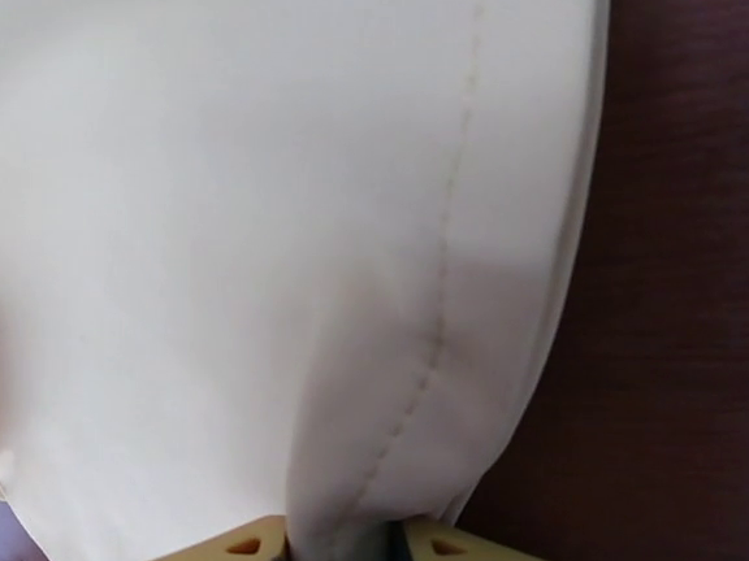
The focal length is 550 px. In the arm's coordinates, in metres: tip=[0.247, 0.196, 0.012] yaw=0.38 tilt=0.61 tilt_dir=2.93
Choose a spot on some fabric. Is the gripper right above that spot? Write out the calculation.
Fabric: pixel (264, 201)
Where the gripper would land: (376, 521)
Offset right in the image ≈ -0.017 m
Offset up in the image ≈ 0.056 m
Image right, in the arm's axes = (cos(yaw), sin(yaw)) = (cos(0.38), sin(0.38)) = (0.929, 0.371)
Image up, in the arm's axes = (-sin(yaw), cos(yaw)) = (-0.371, 0.929)
Move = offset right · image right + offset up · image up = -0.017 · (0.929, 0.371) + 0.056 · (-0.371, 0.929) = (-0.037, 0.046) m
Goal = tip + move = (0.247, 0.196) + (-0.037, 0.046) = (0.210, 0.242) m
Distance to move = √((-0.037)² + 0.046²) = 0.059 m
Lined up (within 0.02 m)? 0.059 ≥ 0.02, so no
